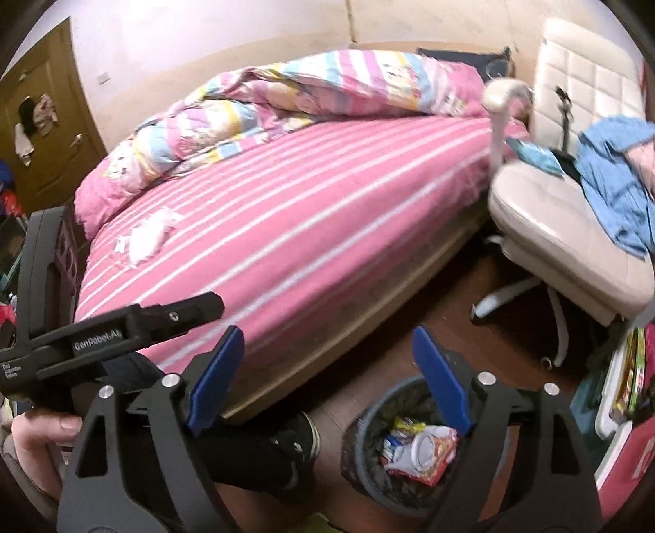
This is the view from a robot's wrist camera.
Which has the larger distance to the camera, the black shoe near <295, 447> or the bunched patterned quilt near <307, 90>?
the bunched patterned quilt
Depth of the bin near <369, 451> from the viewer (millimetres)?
349 millimetres
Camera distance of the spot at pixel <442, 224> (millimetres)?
575 millimetres
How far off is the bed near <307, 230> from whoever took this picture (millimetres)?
428 millimetres
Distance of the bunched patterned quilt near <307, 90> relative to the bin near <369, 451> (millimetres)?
1013 millimetres
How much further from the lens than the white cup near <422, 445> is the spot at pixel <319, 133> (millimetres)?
315 millimetres
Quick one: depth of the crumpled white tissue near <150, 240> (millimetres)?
440 millimetres
